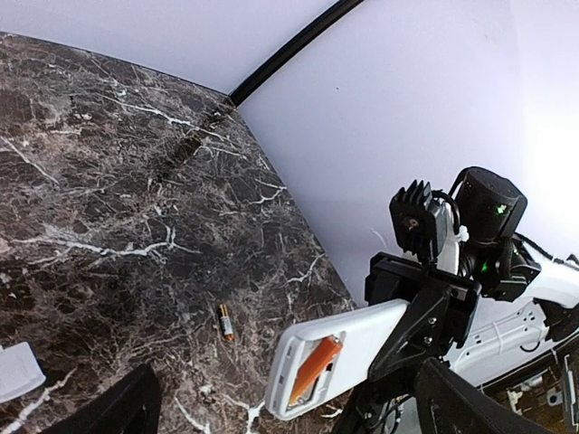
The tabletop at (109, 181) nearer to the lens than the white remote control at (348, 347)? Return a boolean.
false
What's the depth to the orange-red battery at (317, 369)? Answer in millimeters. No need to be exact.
139
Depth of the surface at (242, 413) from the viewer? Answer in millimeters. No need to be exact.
288
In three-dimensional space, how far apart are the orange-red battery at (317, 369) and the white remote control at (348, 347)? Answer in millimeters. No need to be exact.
27
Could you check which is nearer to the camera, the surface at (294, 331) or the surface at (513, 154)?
surface at (294, 331)
